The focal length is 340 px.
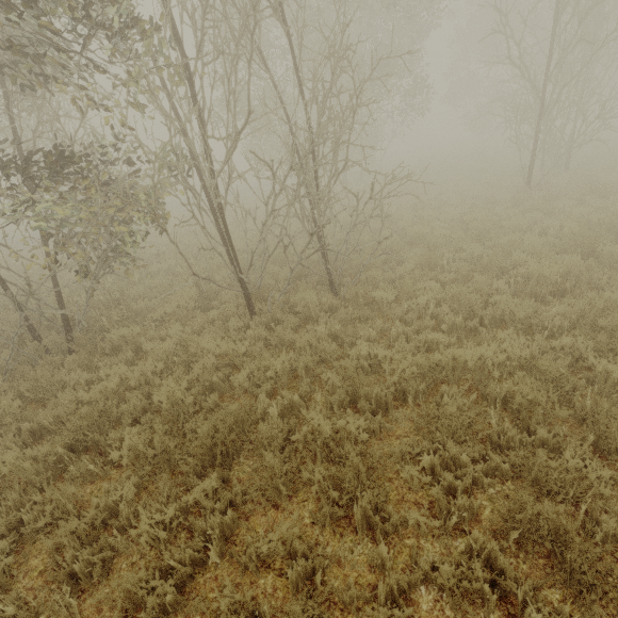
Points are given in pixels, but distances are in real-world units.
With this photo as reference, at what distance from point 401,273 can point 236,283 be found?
175 inches

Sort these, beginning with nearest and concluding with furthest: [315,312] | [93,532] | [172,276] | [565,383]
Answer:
[93,532] < [565,383] < [315,312] < [172,276]

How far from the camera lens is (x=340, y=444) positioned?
410 cm

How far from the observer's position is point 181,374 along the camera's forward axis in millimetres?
5561

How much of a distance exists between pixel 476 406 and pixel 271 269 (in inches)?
260

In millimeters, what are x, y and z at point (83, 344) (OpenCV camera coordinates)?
(-4765, 769, 7248)

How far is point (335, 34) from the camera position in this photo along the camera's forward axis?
235 inches

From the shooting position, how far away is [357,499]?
3.44m

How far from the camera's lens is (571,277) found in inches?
251

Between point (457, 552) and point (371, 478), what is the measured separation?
97cm

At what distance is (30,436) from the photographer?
17.2 feet

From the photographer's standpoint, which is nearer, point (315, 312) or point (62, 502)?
point (62, 502)

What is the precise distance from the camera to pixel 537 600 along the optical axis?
8.37 ft

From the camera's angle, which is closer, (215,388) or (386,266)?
(215,388)

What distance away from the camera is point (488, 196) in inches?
534

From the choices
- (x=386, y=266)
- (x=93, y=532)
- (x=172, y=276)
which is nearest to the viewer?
(x=93, y=532)

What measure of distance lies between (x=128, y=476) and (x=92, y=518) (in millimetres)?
649

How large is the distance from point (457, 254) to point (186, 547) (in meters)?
8.13

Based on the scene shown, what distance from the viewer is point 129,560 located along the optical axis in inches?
135

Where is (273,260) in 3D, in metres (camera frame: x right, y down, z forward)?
(-1.10, -1.48, 10.58)

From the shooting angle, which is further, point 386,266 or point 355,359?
point 386,266

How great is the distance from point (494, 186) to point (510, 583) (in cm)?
1497
